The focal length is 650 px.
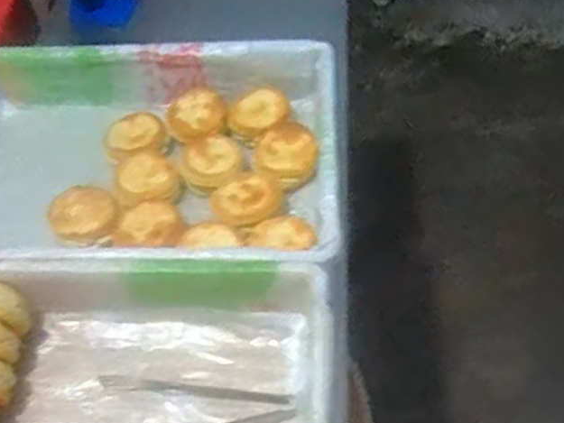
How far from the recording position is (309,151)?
3.144ft

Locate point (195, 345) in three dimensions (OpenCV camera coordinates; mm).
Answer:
(-110, 170, 825)

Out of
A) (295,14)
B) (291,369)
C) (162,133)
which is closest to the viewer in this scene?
(291,369)

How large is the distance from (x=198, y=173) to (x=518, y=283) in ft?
4.043

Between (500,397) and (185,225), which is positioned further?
(500,397)

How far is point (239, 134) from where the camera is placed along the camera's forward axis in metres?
1.032

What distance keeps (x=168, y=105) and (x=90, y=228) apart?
26.1 cm

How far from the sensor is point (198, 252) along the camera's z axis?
30.93 inches

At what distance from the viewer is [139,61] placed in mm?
1040

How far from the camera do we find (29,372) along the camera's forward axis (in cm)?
82.2

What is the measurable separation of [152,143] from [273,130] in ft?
0.645

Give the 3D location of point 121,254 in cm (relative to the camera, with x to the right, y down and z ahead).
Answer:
(-19.5, 5.3, 79.0)

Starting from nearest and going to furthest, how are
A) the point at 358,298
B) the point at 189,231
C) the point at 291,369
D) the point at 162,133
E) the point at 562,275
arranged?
1. the point at 291,369
2. the point at 189,231
3. the point at 162,133
4. the point at 562,275
5. the point at 358,298

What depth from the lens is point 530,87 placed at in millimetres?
2634

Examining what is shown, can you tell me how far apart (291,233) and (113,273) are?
242 mm

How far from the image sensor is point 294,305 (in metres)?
0.812

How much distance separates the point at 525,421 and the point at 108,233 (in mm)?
1329

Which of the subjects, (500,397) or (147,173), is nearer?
(147,173)

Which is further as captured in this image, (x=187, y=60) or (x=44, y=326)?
(x=187, y=60)

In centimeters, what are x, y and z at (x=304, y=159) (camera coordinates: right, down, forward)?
(3.3, -7.7, 95.9)

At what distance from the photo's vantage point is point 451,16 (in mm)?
2556

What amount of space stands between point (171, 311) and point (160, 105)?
407 millimetres

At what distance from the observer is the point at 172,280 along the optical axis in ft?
2.619
